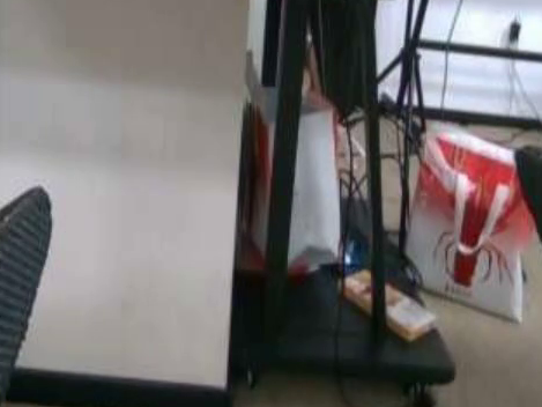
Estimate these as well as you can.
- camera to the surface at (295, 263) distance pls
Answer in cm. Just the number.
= 117.0
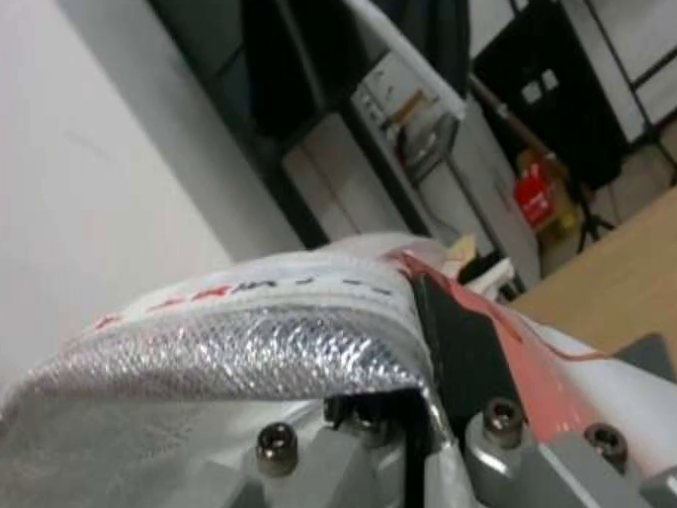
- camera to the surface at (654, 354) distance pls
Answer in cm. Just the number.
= 48.2
